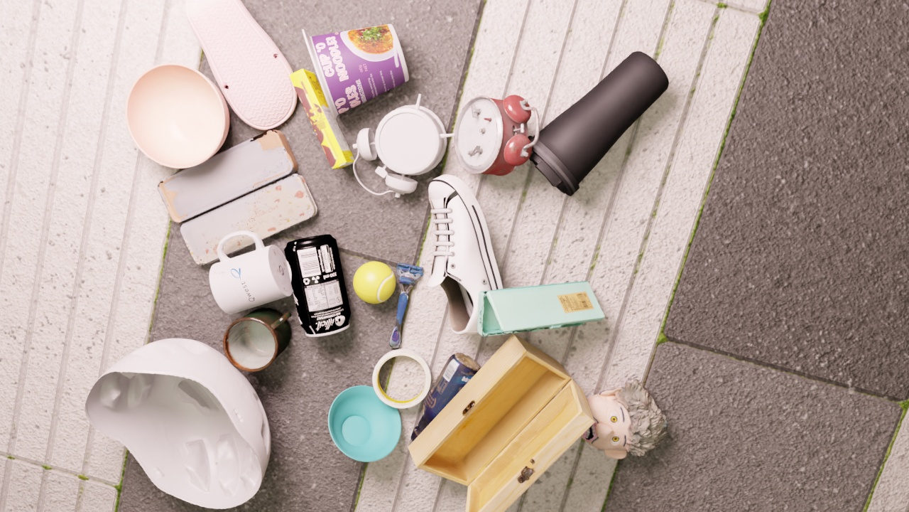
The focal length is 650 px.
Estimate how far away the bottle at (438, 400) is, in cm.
103.6
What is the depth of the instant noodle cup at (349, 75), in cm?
93.4
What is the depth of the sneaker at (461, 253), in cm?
96.5
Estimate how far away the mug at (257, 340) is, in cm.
102.1
